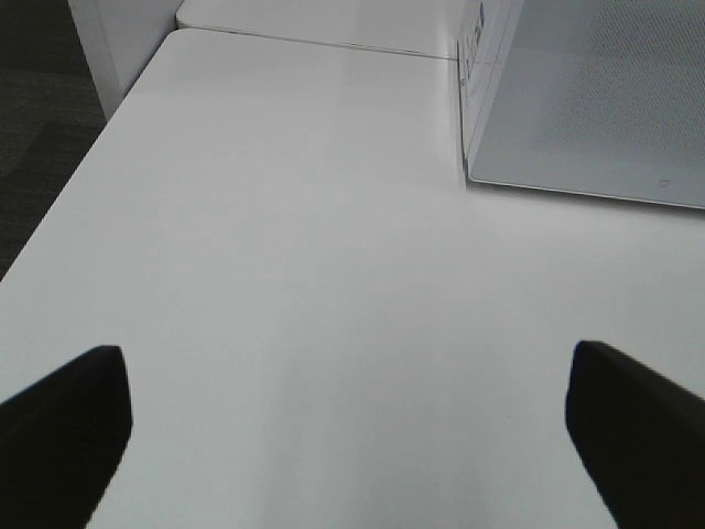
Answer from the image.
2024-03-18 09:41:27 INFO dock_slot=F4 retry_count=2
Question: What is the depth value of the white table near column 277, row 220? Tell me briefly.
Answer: Close to 19.1 inches.

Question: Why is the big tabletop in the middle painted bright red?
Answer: The tabletop isn't red; it is white.

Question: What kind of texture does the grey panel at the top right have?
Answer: A fine mesh of tiny dots

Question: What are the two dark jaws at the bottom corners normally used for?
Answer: Gripping and picking things up

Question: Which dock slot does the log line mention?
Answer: The log line gives the dock slot as F4.

